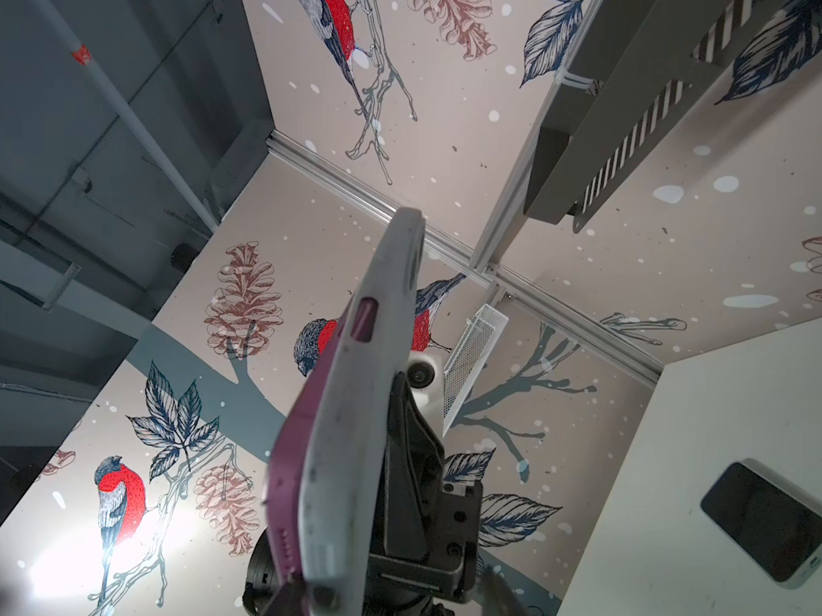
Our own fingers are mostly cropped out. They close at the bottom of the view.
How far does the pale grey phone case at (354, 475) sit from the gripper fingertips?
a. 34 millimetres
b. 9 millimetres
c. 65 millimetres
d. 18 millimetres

a

